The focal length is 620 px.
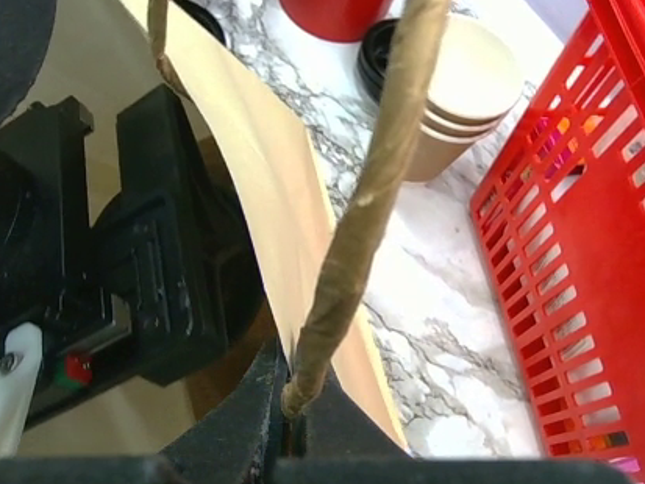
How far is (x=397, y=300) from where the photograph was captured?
0.475 m

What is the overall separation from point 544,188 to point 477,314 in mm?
126

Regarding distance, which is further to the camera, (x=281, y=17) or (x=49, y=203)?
(x=281, y=17)

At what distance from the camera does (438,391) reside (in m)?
0.452

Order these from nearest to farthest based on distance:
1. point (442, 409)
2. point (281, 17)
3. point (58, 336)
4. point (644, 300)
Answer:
point (58, 336) → point (644, 300) → point (442, 409) → point (281, 17)

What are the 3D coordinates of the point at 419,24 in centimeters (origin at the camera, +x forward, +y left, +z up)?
(7.0, -1.1, 2.4)

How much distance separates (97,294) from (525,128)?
1.135 ft

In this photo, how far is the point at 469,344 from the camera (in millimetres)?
475

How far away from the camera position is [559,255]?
395 millimetres

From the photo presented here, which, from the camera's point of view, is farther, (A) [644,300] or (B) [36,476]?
(A) [644,300]

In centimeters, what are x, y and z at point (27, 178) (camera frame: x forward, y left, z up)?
(16.5, 7.9, 1.7)

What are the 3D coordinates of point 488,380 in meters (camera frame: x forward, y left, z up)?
(0.465, -0.127, -0.106)

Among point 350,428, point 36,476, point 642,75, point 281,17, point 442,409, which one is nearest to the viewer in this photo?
point 36,476

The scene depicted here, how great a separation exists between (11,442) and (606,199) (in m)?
0.322

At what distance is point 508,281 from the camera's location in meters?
0.464

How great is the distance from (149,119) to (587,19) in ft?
0.862

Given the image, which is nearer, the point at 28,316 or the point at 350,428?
the point at 350,428

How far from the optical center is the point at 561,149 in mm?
384

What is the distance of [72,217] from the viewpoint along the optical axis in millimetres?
159

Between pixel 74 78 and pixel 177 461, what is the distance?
161mm

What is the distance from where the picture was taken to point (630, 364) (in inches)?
13.42

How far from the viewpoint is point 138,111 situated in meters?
0.204

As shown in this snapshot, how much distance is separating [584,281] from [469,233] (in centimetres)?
15.2
